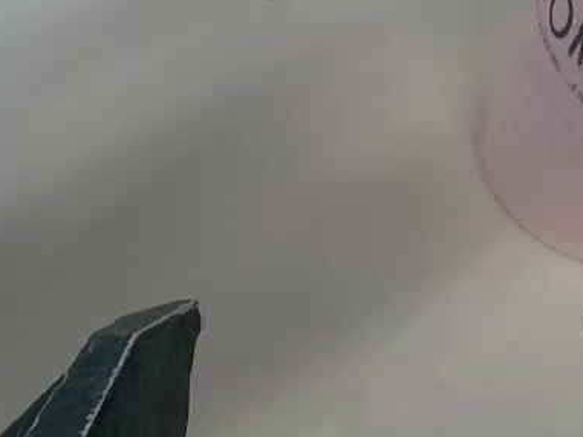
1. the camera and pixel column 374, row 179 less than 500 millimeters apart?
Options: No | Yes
Yes
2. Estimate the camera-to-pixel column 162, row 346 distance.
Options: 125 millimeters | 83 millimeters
83 millimeters
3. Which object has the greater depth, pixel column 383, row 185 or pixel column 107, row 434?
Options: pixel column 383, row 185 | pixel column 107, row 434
pixel column 383, row 185
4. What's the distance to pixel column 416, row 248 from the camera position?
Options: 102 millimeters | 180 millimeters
180 millimeters
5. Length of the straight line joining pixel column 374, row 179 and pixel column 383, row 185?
3 millimeters
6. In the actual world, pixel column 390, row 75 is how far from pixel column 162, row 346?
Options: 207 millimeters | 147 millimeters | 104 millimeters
147 millimeters
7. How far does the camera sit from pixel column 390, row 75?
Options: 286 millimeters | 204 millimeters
204 millimeters
